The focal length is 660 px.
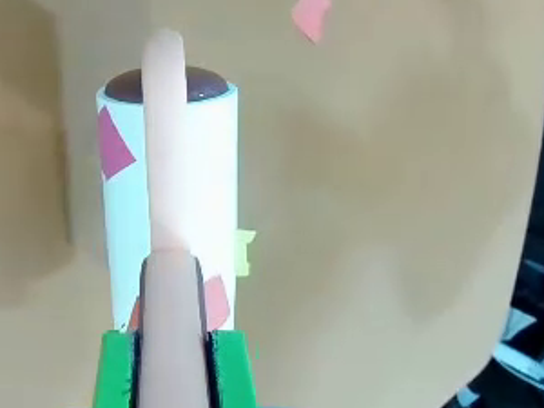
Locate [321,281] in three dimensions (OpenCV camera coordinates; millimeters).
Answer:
(32, 49, 414)

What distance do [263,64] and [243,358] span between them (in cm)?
20.5

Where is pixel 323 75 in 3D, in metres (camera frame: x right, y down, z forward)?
(0.029, -0.069, 0.352)

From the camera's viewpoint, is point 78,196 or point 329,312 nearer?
point 78,196

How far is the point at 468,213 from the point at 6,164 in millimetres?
416

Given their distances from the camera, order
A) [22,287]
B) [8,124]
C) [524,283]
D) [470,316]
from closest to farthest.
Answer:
1. [8,124]
2. [22,287]
3. [470,316]
4. [524,283]

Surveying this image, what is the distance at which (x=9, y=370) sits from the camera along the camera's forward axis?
0.264 meters

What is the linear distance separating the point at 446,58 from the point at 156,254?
13.18 inches

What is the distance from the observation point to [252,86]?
0.316 meters

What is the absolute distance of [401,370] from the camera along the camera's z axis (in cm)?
55.3

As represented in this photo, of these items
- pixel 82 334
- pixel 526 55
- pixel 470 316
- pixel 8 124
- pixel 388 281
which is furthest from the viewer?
pixel 470 316

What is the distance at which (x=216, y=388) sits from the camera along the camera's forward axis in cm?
13.2

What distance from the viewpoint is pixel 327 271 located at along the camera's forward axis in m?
0.414

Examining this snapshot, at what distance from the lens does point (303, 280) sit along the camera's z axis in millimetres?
400

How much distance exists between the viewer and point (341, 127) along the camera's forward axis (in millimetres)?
379

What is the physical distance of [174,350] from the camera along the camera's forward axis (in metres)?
0.136

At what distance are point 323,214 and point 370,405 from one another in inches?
8.78

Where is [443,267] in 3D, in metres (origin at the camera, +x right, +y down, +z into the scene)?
(0.146, 0.053, 0.546)

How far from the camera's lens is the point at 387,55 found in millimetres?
392

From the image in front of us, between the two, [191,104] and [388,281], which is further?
[388,281]

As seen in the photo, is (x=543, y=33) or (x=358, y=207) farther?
(x=543, y=33)

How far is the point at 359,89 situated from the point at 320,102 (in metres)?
0.035

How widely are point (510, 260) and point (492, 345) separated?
0.116 metres
